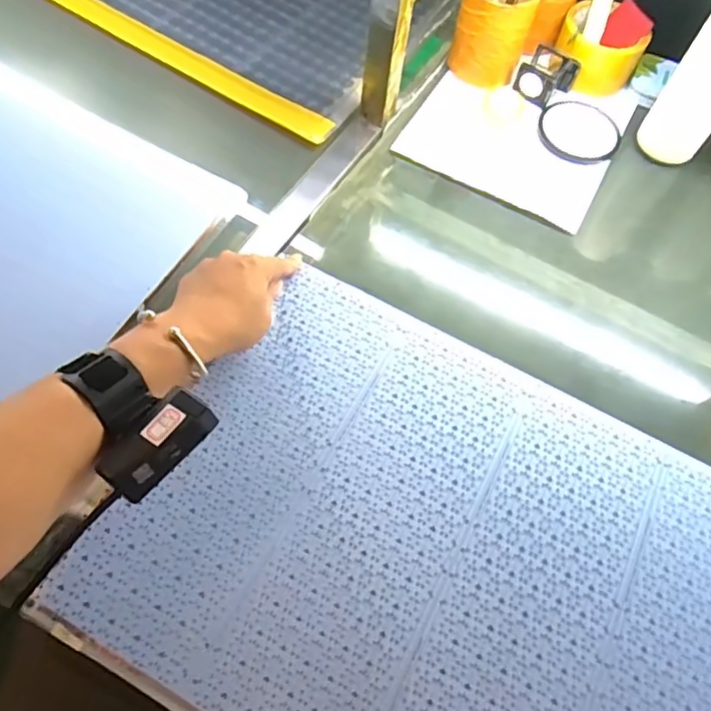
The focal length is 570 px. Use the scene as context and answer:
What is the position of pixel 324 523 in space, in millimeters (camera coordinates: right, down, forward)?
(-23, 126, 431)

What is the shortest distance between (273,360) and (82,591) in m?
0.218

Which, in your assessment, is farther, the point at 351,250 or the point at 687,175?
the point at 687,175

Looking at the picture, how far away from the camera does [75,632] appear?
347mm

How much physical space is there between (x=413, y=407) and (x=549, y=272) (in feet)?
0.654

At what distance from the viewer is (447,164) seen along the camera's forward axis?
614 mm

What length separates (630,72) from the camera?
2.148 ft

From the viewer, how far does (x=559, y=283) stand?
546 millimetres

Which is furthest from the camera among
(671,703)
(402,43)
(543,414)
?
(402,43)

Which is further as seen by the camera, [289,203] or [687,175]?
[687,175]

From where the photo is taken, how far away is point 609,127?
636 millimetres

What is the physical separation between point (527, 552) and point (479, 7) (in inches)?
20.80

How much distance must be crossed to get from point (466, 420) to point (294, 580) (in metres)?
0.186

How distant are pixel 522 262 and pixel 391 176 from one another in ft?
0.538

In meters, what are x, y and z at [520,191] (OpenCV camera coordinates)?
(0.175, -0.174, 0.608)

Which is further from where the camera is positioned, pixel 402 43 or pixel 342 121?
pixel 342 121

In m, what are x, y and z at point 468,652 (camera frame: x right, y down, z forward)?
(0.079, 0.208, 0.402)

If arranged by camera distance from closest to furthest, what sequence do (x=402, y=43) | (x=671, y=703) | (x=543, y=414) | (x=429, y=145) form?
1. (x=671, y=703)
2. (x=543, y=414)
3. (x=402, y=43)
4. (x=429, y=145)

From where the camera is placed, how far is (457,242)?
56.6cm

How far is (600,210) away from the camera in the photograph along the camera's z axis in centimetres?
70.9

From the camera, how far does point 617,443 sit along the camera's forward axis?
478 millimetres

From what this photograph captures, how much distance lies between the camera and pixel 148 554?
15.08 inches

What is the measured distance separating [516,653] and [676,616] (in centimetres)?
12.6
